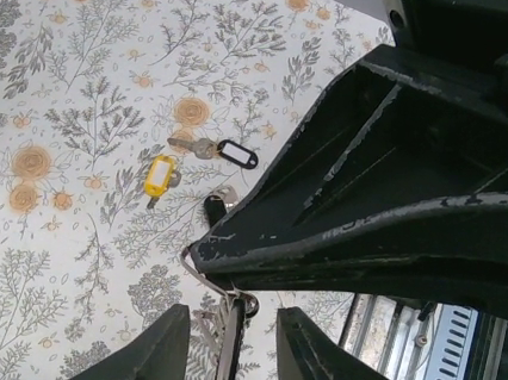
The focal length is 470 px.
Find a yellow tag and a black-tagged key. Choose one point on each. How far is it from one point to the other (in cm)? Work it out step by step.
Yellow tag: pixel (158, 180), depth: about 49.1 cm
Black-tagged key: pixel (234, 153), depth: about 51.5 cm
Difference across the image: about 8.7 cm
Depth difference = 51.5 - 49.1 = 2.4 cm
Distance = sqrt(difference across the image^2 + depth difference^2) = sqrt(8.7^2 + 2.4^2) = 9.0 cm
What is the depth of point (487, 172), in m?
0.107
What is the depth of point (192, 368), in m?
0.443
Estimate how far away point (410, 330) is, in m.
0.483
